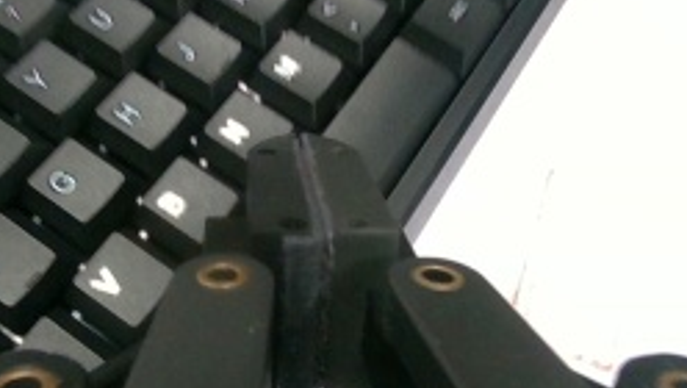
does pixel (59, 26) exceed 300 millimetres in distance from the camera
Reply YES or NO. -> NO
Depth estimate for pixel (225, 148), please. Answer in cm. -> approx. 11.4 centimetres
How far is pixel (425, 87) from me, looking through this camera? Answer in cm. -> approx. 13.1 centimetres
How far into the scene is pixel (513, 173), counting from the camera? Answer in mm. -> approx. 149 millimetres
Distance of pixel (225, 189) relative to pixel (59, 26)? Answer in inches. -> approx. 2.1 inches
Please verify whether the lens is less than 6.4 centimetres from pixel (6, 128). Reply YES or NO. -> NO
